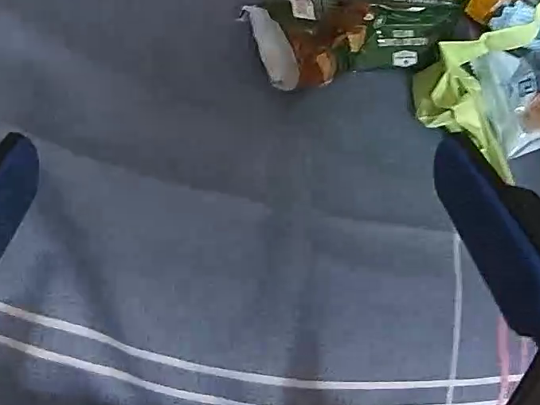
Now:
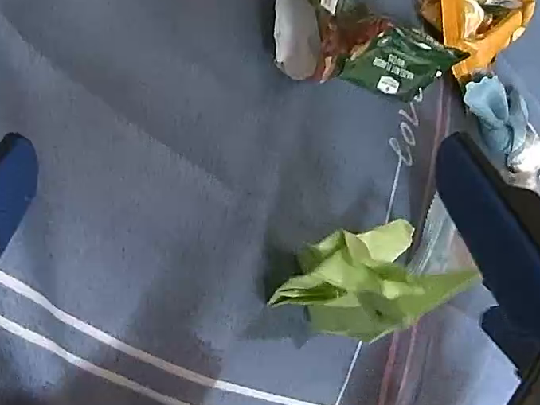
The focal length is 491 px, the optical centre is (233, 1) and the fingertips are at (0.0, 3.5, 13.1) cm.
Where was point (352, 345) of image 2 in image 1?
[449, 313]
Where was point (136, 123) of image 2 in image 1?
[161, 177]
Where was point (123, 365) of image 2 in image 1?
[205, 385]
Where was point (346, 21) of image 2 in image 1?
[325, 20]
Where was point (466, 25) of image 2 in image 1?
out of view
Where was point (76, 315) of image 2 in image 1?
[147, 348]
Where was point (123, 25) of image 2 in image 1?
[126, 102]
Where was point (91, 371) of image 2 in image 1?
[175, 395]
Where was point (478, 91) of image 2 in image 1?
[503, 24]
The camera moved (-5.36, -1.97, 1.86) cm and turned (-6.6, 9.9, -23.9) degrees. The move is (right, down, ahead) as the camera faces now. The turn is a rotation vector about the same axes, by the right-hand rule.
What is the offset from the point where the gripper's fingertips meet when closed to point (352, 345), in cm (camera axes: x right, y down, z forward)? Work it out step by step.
Same point in image 1: (449, 313)
Lens distortion: too large to triangulate
Depth by eye: about 19.8 cm
Right of the camera: about 6.0 cm
Down from the camera: about 17.4 cm
From the fingertips = (right, down, depth) - fingertips = (6.0, 17.4, 19.8) - (0.0, 3.5, 13.1) = (6.0, 13.9, 6.7) cm
Would the fingertips close on that exact spot? no
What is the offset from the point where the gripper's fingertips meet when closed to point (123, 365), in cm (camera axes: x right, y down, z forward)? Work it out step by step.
Same point in image 1: (205, 385)
Lens distortion: too large to triangulate
Depth by eye: about 13.6 cm
Right of the camera: about -3.9 cm
Down from the camera: about 13.0 cm
From the fingertips = (right, down, depth) - fingertips = (-3.9, 13.0, 13.6) - (0.0, 3.5, 13.1) = (-3.9, 9.5, 0.5) cm
Would the fingertips close on that exact spot? no
